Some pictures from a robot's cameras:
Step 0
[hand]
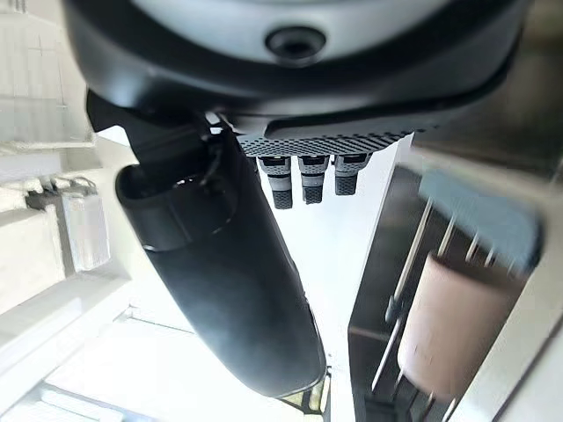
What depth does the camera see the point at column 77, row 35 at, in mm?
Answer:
45 mm
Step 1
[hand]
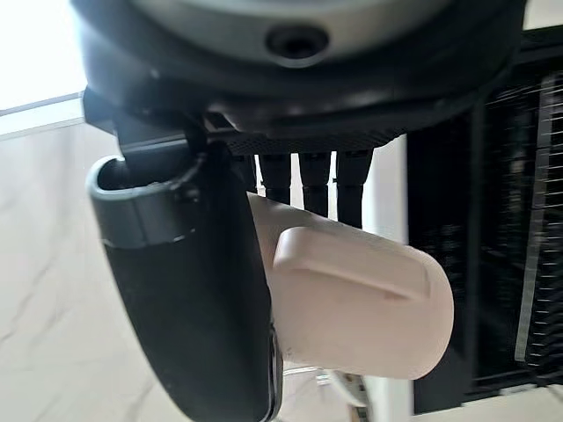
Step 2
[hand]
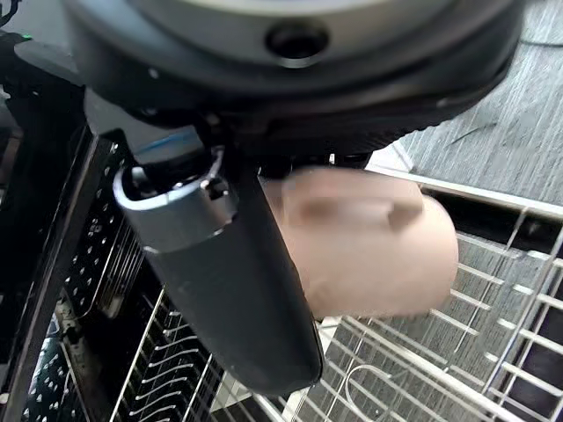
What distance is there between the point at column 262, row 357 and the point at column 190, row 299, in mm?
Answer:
30 mm
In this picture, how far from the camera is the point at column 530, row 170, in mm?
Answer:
521 mm
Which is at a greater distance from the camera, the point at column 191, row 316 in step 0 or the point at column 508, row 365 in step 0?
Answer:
the point at column 508, row 365 in step 0
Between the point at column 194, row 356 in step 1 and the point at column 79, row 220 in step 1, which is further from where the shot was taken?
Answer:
the point at column 79, row 220 in step 1
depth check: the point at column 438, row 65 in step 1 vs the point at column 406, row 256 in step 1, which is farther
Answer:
the point at column 406, row 256 in step 1
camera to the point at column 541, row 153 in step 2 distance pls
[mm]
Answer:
517 mm
